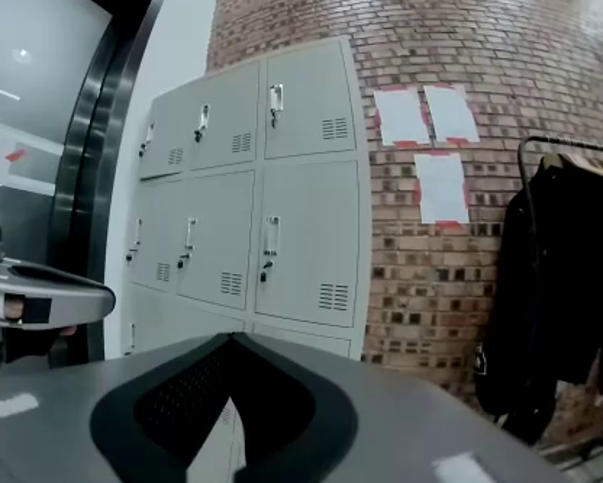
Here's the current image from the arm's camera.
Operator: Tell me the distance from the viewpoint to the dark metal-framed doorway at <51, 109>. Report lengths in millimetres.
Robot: 418 millimetres.
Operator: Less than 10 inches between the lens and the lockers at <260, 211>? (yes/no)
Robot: No
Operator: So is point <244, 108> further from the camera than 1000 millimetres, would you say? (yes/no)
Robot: No
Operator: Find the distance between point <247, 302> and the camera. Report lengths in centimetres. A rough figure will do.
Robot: 60 centimetres from the camera.
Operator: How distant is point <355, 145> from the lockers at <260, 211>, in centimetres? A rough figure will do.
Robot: It comes to 32 centimetres.
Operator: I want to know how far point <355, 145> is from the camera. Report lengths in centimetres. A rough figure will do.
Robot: 57 centimetres or so.
